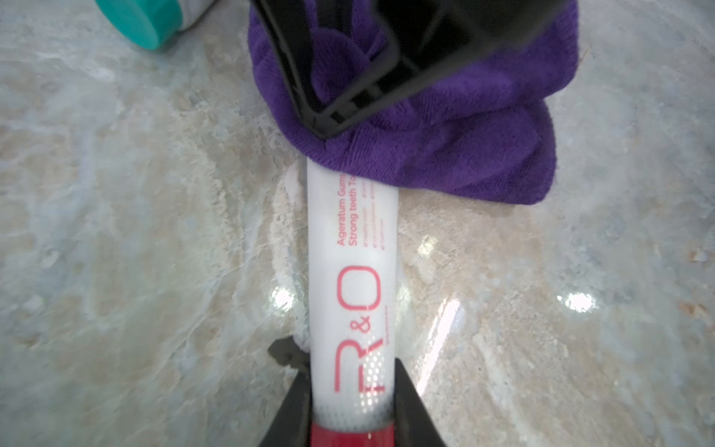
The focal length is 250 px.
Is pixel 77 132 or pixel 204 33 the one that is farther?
pixel 204 33

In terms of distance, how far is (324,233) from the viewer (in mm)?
90

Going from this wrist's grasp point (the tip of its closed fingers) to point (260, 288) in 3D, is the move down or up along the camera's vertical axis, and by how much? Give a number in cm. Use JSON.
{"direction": "up", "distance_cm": 2.6}

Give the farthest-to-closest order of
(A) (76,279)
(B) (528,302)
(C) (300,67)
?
(B) (528,302), (A) (76,279), (C) (300,67)

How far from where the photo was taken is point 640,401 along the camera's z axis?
0.366 ft

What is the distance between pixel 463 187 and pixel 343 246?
0.064 m

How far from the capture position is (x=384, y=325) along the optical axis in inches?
3.33

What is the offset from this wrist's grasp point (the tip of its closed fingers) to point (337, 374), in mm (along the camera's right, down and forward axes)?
(-5, -7, -18)

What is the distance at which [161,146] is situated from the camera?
114 millimetres

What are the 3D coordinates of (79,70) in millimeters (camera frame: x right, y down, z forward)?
(-131, -69, 119)

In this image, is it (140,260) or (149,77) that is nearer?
(140,260)

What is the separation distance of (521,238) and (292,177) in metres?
0.116

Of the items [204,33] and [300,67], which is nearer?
[300,67]

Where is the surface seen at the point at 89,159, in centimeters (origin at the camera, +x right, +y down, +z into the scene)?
(-11.6, -2.7, 10.9)

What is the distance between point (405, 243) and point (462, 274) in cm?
3.0

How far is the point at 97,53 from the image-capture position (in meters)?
0.123

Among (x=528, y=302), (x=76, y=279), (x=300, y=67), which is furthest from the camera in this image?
(x=528, y=302)

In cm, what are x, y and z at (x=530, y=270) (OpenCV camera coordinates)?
(8.6, 2.1, 12.1)

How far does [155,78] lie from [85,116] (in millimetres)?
34

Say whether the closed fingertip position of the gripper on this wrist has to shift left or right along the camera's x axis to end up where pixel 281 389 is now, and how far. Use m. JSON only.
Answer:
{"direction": "left", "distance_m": 0.028}

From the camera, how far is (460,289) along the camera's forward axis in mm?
114

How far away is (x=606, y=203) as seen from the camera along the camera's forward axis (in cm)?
13.7

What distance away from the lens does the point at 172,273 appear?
0.332 feet

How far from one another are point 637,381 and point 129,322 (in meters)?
0.218

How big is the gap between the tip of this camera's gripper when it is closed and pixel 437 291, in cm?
4.7

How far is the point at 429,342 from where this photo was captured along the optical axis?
0.349 feet

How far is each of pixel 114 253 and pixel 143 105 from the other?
6.6 centimetres
